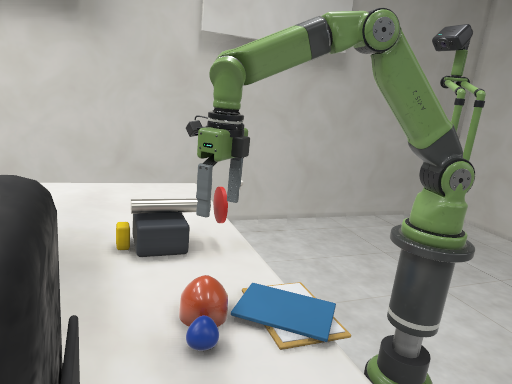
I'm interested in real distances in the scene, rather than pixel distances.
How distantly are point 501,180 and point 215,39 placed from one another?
3173mm

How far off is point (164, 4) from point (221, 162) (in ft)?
4.351

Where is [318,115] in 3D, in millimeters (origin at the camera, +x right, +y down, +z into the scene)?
(595, -729, 3639)

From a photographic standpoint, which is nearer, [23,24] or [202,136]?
[202,136]

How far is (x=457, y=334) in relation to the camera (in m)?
2.151

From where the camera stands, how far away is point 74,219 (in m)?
1.234

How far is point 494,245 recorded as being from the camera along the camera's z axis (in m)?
3.674

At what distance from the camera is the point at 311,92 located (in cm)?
354.6

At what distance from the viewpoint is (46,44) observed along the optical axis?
106.13 inches

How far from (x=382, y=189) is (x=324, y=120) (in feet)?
3.612

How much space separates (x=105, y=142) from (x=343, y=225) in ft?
7.605

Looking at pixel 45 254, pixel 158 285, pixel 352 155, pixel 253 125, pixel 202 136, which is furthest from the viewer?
pixel 352 155

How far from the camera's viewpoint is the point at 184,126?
3.207 meters

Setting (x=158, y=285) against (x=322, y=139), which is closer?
(x=158, y=285)

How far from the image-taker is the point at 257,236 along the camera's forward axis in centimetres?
328.2

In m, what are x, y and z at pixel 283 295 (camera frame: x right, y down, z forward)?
(0.062, 0.234, 0.863)

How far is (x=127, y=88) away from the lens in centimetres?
296.6

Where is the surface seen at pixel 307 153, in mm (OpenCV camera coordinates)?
(500, -374, 3710)

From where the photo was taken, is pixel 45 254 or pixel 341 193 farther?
pixel 341 193

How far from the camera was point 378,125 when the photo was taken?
3.923 m

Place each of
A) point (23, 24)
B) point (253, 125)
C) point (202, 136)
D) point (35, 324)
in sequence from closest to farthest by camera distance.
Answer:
point (35, 324), point (202, 136), point (23, 24), point (253, 125)

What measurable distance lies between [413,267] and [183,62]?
8.893 feet

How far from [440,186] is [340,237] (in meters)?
2.762
